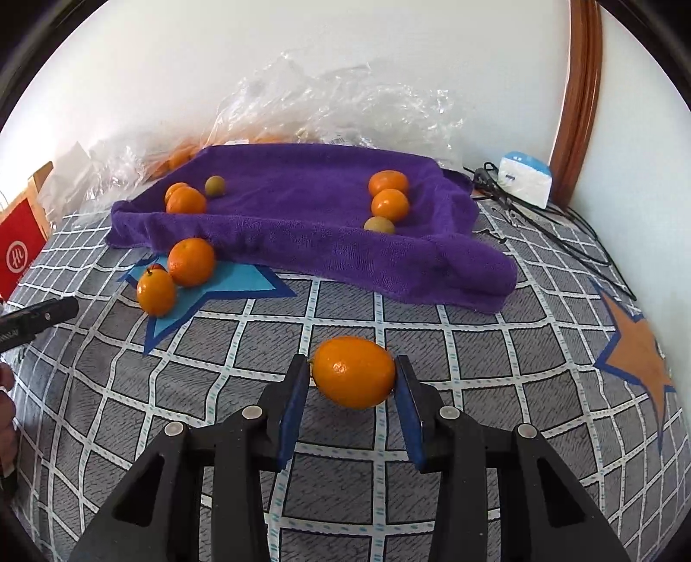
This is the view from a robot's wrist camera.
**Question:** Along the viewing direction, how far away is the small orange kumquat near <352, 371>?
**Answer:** Roughly 9.7 centimeters.

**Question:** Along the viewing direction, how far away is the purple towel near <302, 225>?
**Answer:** Roughly 17.0 centimeters.

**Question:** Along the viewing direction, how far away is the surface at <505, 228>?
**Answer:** Roughly 25.1 centimeters.

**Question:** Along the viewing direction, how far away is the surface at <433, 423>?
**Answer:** Roughly 6.9 centimeters.

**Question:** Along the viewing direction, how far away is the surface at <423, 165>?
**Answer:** Roughly 29.1 centimeters.

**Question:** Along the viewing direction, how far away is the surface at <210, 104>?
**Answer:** Roughly 37.6 centimeters.

